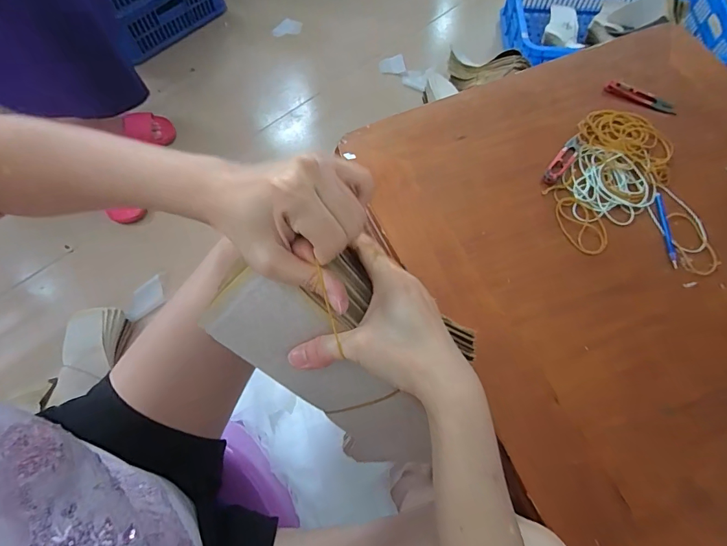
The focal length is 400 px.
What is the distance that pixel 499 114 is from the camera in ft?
1.899

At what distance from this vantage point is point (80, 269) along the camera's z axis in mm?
979

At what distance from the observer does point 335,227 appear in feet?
0.734

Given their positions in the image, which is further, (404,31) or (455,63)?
(404,31)

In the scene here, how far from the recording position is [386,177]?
52.1 centimetres

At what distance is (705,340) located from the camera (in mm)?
437

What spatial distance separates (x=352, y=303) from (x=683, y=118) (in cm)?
61.5

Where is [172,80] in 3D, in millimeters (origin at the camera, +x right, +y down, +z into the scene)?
(-586, -588, 1223)

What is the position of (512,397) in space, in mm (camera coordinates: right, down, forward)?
(155, 130, 415)

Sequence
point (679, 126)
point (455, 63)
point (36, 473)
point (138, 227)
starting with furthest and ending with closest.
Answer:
1. point (455, 63)
2. point (138, 227)
3. point (679, 126)
4. point (36, 473)

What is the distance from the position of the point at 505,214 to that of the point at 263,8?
1.299 metres

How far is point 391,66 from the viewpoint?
1.221m

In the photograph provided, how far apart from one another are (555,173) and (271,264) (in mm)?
450

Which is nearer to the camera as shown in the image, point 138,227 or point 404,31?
point 138,227

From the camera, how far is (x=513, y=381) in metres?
0.424

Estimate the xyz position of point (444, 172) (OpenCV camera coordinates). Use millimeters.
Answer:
(108, -134, 536)

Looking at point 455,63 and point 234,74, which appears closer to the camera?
point 455,63

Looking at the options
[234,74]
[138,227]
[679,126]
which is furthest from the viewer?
[234,74]

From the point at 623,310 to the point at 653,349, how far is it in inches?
1.93

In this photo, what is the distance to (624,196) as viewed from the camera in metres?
0.520

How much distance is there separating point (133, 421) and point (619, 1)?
1.681 meters

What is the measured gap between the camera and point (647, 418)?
1.324 feet

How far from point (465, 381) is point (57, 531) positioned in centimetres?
26.5
